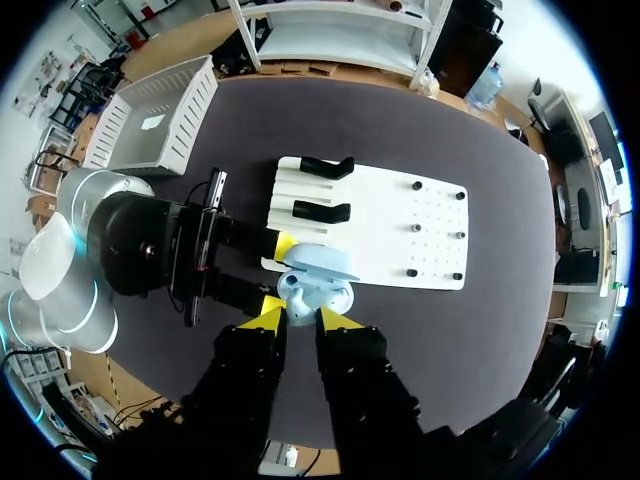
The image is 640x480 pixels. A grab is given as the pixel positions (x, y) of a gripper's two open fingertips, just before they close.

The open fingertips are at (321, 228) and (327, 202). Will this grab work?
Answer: Yes

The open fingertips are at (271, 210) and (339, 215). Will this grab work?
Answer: No

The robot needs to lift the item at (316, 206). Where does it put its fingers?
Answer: [[319, 231], [322, 198]]

